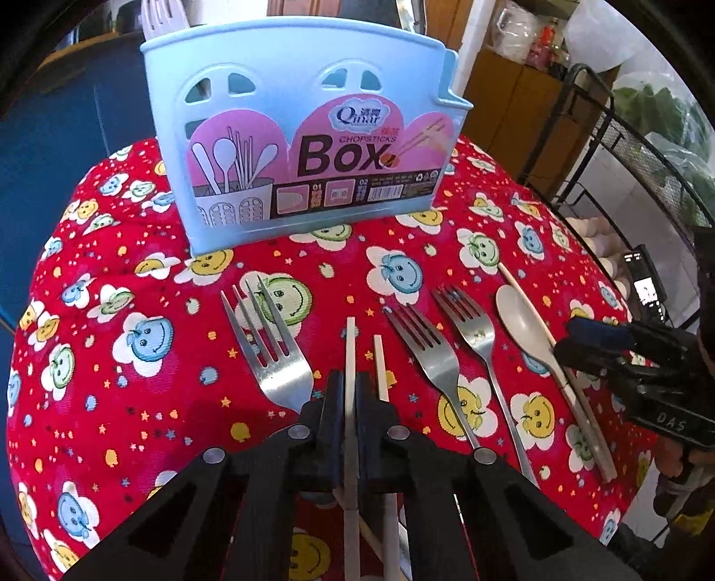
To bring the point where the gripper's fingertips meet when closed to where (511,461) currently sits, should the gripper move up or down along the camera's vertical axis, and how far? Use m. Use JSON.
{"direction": "down", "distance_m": 0.047}

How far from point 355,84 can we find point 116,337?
176 mm

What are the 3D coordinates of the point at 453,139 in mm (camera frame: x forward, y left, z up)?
(155, -69, 114)

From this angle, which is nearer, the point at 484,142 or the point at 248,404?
the point at 248,404

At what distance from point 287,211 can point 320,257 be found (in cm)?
3.4

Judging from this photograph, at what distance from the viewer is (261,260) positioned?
14.5 cm

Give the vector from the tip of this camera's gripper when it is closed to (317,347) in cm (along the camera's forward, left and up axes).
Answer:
(0.3, 1.7, 1.5)

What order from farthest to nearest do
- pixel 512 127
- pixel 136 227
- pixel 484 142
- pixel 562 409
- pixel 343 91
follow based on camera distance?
pixel 484 142, pixel 512 127, pixel 136 227, pixel 562 409, pixel 343 91

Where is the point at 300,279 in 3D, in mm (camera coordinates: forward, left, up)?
(143, 27, 14)

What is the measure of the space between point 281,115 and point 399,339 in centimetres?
12.5

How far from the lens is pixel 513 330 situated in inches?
6.02

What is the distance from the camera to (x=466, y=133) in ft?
3.163

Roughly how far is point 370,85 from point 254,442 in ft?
0.574

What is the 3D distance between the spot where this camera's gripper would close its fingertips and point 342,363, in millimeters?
9

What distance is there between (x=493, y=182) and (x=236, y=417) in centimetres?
35.1

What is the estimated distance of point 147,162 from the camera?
0.713ft

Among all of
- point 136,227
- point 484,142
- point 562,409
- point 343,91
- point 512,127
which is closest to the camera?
point 343,91

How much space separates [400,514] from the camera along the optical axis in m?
0.096

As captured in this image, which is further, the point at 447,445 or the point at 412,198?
the point at 412,198

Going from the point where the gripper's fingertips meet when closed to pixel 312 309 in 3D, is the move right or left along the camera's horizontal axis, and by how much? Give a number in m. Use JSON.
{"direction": "left", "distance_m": 0.020}

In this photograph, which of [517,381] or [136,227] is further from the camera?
[136,227]

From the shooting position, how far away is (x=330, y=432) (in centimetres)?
8.1

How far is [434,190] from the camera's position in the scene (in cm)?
19.3

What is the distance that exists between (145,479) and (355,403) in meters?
0.108

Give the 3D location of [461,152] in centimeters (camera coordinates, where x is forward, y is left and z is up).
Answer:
(31.5, -15.0, 21.1)

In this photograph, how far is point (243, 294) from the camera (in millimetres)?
132

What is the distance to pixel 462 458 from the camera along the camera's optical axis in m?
0.069
